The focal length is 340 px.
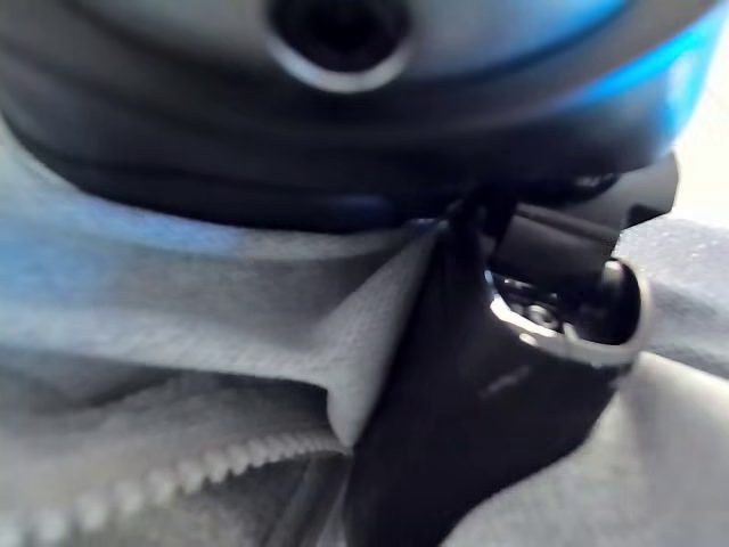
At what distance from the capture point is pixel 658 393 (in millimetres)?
64

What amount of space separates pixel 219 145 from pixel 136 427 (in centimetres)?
5.1

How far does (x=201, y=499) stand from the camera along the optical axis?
6.5 cm

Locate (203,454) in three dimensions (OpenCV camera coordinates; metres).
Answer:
(-0.032, 0.030, 0.062)

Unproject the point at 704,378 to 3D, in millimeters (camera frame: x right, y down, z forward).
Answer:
(62, 18, 66)

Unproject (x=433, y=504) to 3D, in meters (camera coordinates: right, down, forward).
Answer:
(0.010, 0.041, 0.065)

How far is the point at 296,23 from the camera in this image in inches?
1.64

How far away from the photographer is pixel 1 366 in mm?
54

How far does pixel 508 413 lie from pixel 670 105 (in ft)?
0.172

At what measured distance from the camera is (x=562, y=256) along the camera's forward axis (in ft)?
0.190

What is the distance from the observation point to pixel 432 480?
64 mm

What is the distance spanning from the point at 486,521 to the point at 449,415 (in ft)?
0.061

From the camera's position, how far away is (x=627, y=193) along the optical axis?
0.205 feet

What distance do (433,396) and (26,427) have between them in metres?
0.066

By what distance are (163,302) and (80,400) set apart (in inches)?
0.88

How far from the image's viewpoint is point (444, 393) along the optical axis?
0.060 metres

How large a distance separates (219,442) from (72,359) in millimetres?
28

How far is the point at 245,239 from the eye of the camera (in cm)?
6.5
